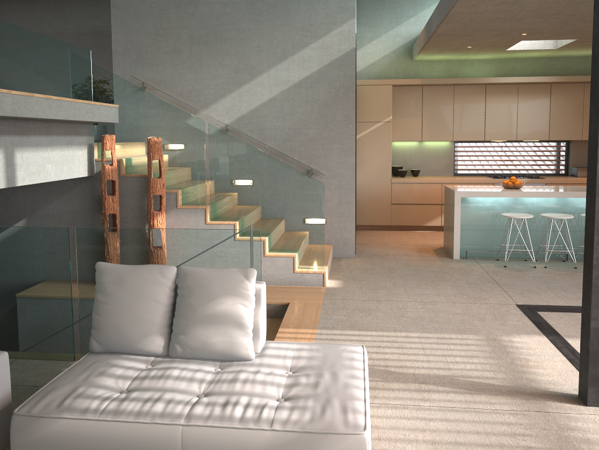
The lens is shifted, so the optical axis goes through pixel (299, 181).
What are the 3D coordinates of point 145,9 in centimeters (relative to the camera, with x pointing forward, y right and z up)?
(697, -208, 232)

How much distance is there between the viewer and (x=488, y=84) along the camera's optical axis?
8.74 metres

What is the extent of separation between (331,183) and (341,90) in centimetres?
122

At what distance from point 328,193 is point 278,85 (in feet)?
5.14

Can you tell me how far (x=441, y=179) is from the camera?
8706mm

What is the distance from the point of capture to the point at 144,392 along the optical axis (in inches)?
96.6

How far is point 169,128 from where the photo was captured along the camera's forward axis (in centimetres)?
570

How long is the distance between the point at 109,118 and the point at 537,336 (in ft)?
14.9

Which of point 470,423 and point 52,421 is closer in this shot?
point 52,421

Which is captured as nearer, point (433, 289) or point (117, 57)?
point (433, 289)

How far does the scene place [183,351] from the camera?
2828mm

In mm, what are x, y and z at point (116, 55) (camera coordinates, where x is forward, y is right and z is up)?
(7066, -2499, 1714)

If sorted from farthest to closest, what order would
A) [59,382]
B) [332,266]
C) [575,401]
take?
[332,266] > [575,401] > [59,382]

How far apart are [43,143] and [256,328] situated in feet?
10.0

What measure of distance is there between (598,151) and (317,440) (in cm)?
220

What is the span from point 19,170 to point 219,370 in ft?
9.33

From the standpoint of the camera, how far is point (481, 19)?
235 inches

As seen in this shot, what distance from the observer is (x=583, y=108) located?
8583 millimetres

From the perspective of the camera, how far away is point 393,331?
426 cm

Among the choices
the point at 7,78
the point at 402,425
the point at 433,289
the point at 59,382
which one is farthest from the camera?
the point at 433,289

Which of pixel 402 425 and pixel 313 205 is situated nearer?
pixel 402 425

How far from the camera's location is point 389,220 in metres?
8.87

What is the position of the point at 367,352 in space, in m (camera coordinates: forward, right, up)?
(3.86, 0.51, -1.27)
